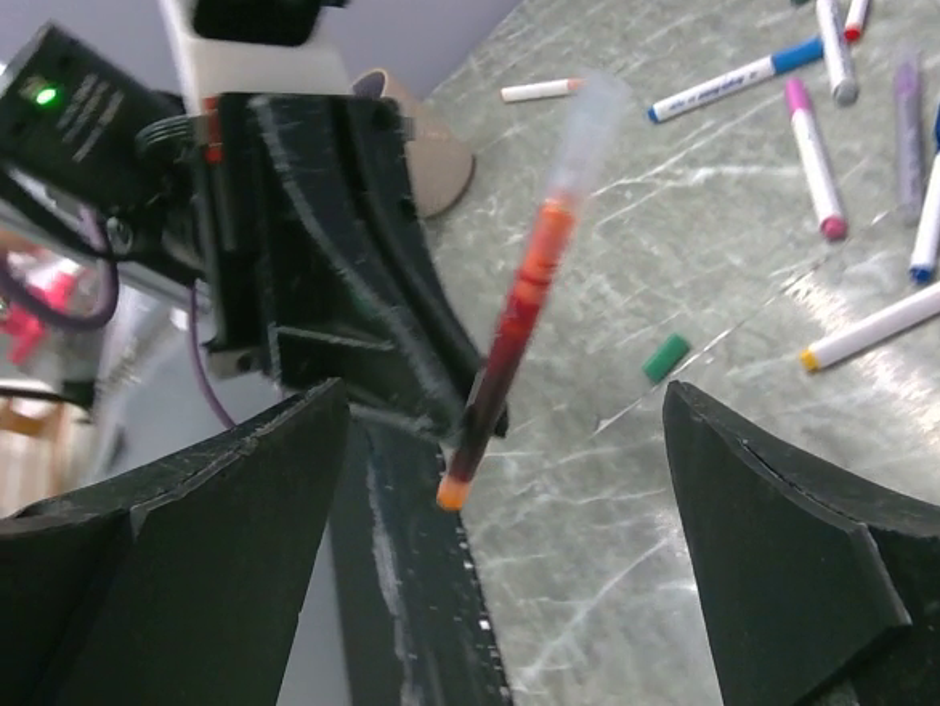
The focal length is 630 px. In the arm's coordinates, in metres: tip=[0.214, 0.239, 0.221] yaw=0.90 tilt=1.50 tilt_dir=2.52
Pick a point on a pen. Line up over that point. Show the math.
Pen: at (517, 313)
Going straight down, the gripper lands at: (794, 568)
Offset right in the image ≈ 0.004 m
Offset up in the image ≈ 0.021 m
Image right, in the arm's axes = (cos(yaw), sin(yaw)) = (cos(0.90), sin(0.90)) = (0.622, 0.783)
Image up, in the arm's axes = (-sin(yaw), cos(yaw)) = (-0.783, 0.622)
Move = offset right · image right + offset up · image up = 0.004 · (0.622, 0.783) + 0.021 · (-0.783, 0.622) = (-0.014, 0.016) m
Target = tip + move = (0.214, 0.239) + (-0.014, 0.016) = (0.200, 0.255) m
Distance to move = √((-0.014)² + 0.016²) = 0.021 m
Lined up before moving (within 0.02 m)? 0.021 ≥ 0.02, so no
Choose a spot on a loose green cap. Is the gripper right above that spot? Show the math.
Loose green cap: at (666, 357)
Going straight down, the gripper lands at: (794, 568)
Offset right in the image ≈ -0.043 m
Offset up in the image ≈ 0.124 m
Image right, in the arm's axes = (cos(yaw), sin(yaw)) = (cos(0.90), sin(0.90)) = (0.622, 0.783)
Image up, in the arm's axes = (-sin(yaw), cos(yaw)) = (-0.783, 0.622)
Move = offset right · image right + offset up · image up = -0.043 · (0.622, 0.783) + 0.124 · (-0.783, 0.622) = (-0.124, 0.043) m
Target = tip + move = (0.214, 0.239) + (-0.124, 0.043) = (0.090, 0.282) m
Distance to move = √((-0.124)² + 0.043²) = 0.131 m
Lined up (within 0.02 m)? 0.131 ≥ 0.02, so no
